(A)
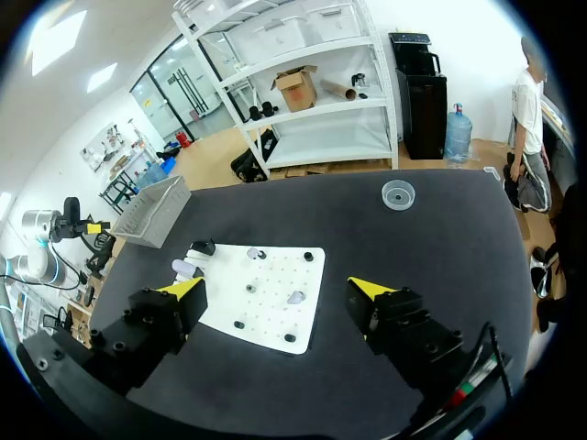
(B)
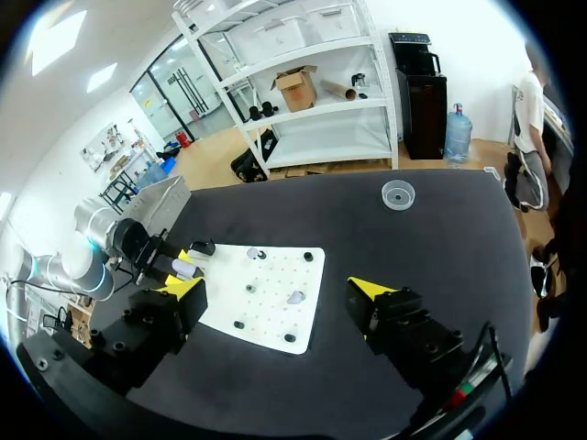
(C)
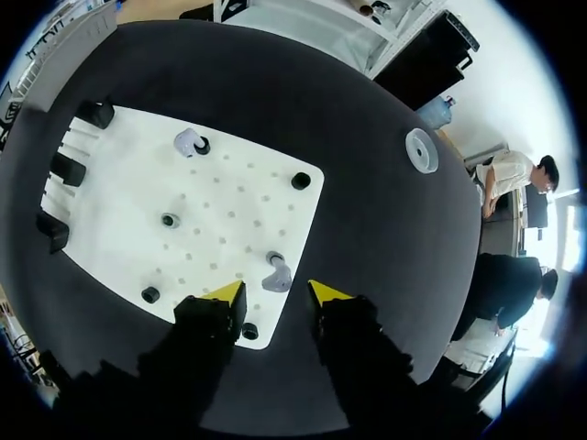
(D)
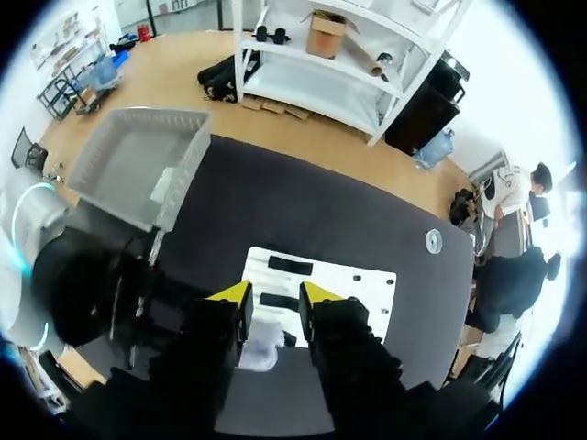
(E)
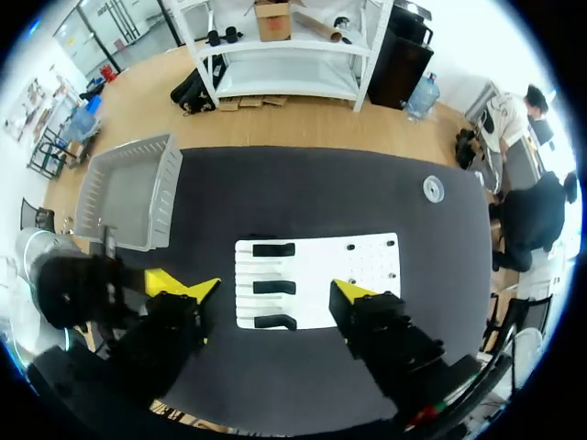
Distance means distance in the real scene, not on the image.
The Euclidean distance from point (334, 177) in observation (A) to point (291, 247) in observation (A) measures 176 mm.
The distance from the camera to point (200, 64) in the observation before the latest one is 1535 mm.
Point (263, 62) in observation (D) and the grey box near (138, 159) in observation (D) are 1662 mm apart.
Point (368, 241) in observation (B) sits 271 mm from the camera.
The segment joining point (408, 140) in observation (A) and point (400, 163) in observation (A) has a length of 226 mm.
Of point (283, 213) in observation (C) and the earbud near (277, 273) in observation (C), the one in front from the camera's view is the earbud near (277, 273) in observation (C).
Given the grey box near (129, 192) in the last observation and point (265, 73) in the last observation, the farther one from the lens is point (265, 73) in the last observation.
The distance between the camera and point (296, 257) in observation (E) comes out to 319 mm.
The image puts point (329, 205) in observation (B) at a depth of 346 mm.
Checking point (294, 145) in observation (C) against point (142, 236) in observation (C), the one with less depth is point (142, 236) in observation (C).
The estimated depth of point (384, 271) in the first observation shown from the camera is 232 mm.
